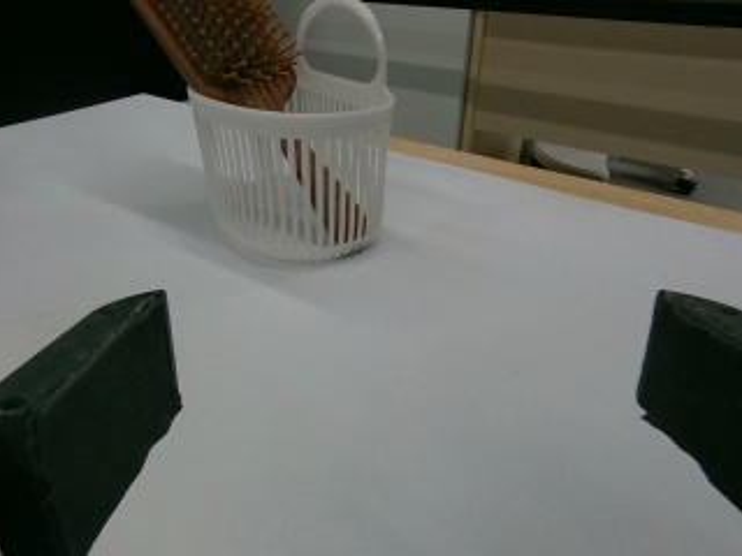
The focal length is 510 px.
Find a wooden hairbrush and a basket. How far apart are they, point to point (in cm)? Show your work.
Wooden hairbrush: pixel (223, 38), depth ≈ 30.3 cm
Basket: pixel (295, 161), depth ≈ 27.6 cm
Offset across the image ≈ 9.3 cm
Depth offset = 30.3 - 27.6 = 2.7 cm
Straight-line distance = sqrt(offset across the image^2 + depth offset^2) = sqrt(9.3^2 + 2.7^2) = 9.7 cm
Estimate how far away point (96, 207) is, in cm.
38.1
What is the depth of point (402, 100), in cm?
158.5
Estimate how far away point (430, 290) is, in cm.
29.4
